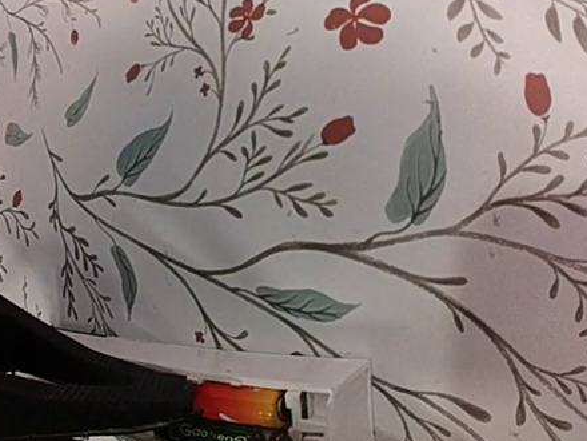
what depth is pixel (346, 163) at
[cm] Number only.
11.1
Find the real distance, not the image one, between pixel (288, 56) and pixel (427, 366). [cm] Number only.
8.7
How far does pixel (20, 225) lie from the point of view of this shot, in cm? Number only.
19.4
How far from the camera would you say pixel (288, 56) is, in cm? Number only.
11.8
